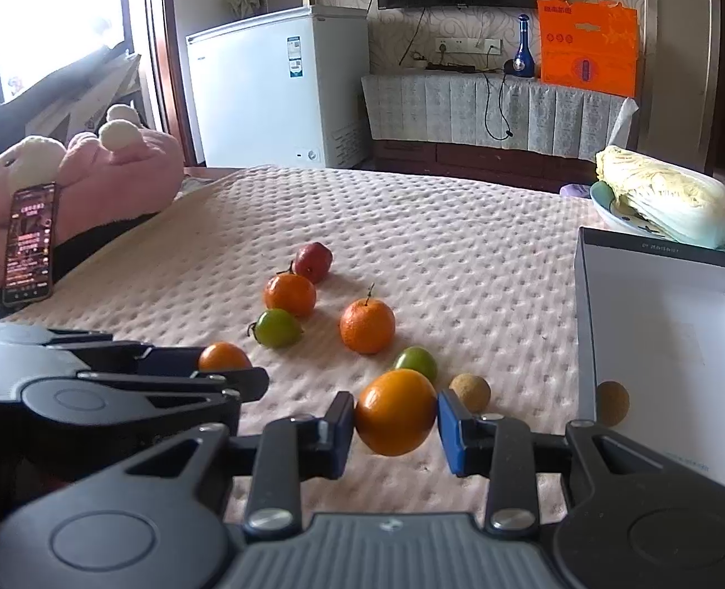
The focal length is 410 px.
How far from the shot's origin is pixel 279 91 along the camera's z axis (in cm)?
174.6

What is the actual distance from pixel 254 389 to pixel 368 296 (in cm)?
14.5

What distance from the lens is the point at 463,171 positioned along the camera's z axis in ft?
5.884

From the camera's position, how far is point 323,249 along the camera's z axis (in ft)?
1.183

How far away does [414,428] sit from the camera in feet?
0.439

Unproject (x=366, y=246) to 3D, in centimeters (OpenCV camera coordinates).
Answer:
(0.4, -4.9, 41.6)

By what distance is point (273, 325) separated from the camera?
0.944 feet

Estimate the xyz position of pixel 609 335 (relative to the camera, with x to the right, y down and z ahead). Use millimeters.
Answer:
(180, 30, 263)

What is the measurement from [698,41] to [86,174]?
231.1cm

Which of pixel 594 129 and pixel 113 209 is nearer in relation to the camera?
pixel 113 209

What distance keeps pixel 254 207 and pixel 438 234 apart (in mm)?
256

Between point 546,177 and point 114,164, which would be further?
point 546,177

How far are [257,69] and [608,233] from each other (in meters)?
1.882

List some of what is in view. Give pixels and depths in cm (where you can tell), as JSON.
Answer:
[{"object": "plate", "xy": [626, 218]}, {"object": "white freezer", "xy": [269, 79], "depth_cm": 173.0}, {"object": "open grey box", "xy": [587, 313], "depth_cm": 23.3}, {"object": "orange bag", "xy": [587, 45], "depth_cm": 122.4}, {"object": "phone", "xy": [30, 243]}, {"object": "pink plush toy", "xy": [119, 179], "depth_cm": 46.9}]

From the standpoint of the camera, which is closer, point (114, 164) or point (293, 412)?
point (293, 412)

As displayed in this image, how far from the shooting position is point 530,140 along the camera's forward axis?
1565 millimetres

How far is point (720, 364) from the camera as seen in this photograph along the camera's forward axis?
8.62 inches

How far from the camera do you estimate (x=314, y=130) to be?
5.901 feet
